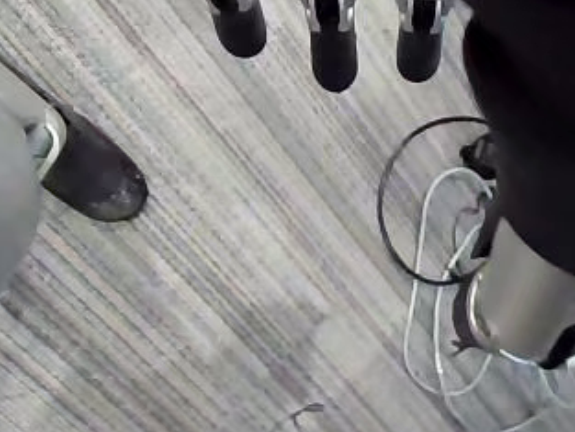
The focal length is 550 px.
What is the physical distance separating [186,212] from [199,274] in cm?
6.4

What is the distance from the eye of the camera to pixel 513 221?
98mm

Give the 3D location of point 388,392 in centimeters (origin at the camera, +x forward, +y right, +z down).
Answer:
(67.5, 12.3, 21.0)

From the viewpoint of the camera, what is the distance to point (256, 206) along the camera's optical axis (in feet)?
1.991

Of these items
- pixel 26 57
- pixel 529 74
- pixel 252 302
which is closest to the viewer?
pixel 529 74

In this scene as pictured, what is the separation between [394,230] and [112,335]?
31.5cm

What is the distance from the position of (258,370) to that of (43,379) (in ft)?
0.630

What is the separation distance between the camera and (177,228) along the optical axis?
0.579m

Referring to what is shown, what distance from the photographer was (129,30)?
0.554 metres

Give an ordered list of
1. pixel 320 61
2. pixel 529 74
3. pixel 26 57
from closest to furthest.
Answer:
pixel 529 74 → pixel 320 61 → pixel 26 57

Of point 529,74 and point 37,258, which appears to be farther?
point 37,258

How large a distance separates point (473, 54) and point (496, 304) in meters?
0.069

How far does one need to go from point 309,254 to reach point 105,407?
234mm

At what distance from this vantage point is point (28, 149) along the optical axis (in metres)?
0.255

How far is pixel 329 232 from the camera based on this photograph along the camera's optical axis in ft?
2.096

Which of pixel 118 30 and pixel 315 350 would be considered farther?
pixel 315 350

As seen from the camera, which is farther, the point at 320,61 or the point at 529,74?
the point at 320,61

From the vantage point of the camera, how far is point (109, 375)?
22.27 inches

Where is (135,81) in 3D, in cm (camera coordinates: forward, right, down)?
(55.9, -14.2, -13.0)

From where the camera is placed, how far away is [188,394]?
593mm

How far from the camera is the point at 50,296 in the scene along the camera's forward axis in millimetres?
545

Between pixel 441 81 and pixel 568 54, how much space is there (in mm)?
670

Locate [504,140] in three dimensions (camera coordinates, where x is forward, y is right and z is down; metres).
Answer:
(0.082, 0.034, -0.012)
